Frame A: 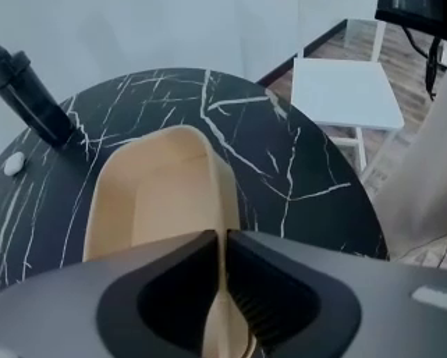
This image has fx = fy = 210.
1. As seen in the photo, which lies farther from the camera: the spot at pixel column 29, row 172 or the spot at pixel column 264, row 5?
The spot at pixel column 264, row 5.
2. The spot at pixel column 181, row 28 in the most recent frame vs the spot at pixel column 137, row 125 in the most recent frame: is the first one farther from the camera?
Yes.
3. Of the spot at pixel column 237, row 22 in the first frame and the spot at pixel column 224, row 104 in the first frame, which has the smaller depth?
The spot at pixel column 224, row 104 in the first frame.
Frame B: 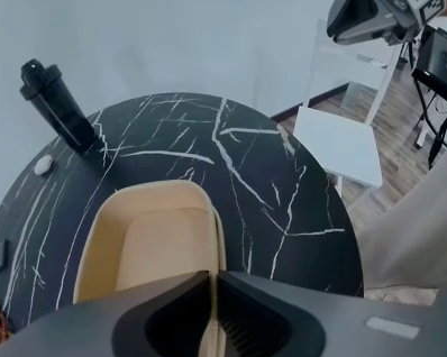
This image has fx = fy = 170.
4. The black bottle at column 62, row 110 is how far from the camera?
Approximately 10 inches.
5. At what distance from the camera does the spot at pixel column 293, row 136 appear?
Approximately 11 inches.
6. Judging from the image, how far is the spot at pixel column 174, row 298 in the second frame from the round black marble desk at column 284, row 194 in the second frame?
Approximately 7 inches.
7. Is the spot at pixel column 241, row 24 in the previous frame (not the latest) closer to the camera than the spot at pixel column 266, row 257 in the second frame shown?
No.
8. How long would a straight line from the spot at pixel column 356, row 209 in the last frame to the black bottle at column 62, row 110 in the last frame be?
Approximately 57 inches.
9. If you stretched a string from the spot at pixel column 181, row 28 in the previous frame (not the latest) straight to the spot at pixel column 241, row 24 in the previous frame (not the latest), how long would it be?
Approximately 14 inches.
